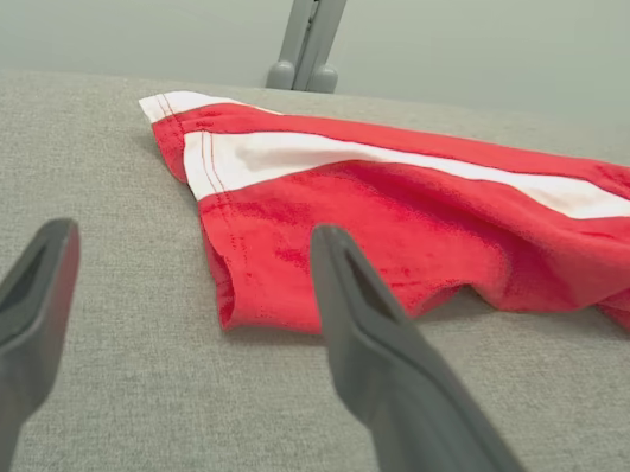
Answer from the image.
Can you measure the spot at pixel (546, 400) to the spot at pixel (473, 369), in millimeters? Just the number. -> 35
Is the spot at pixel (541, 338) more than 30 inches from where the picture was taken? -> No.
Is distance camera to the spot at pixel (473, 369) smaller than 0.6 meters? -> Yes.
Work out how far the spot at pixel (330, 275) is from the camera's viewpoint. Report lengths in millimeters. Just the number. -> 96
